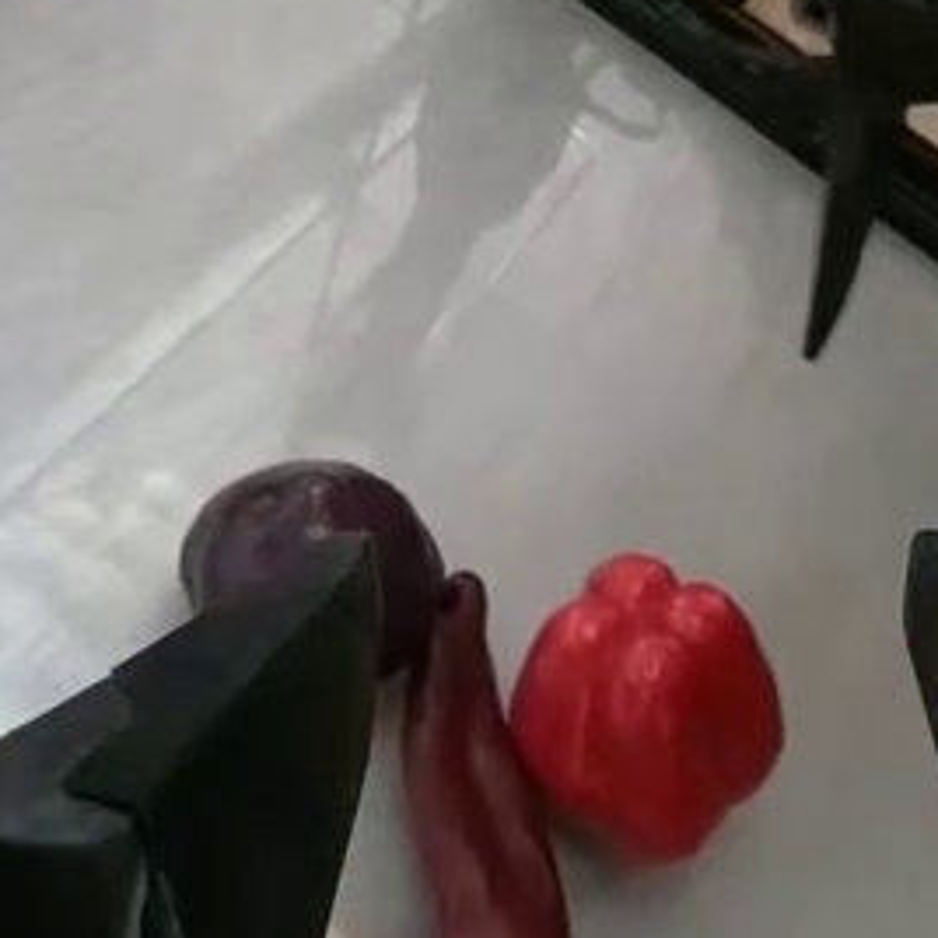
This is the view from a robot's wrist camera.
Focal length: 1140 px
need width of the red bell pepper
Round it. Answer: About 8 cm.
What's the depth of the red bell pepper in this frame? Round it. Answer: Depth: 28 cm.
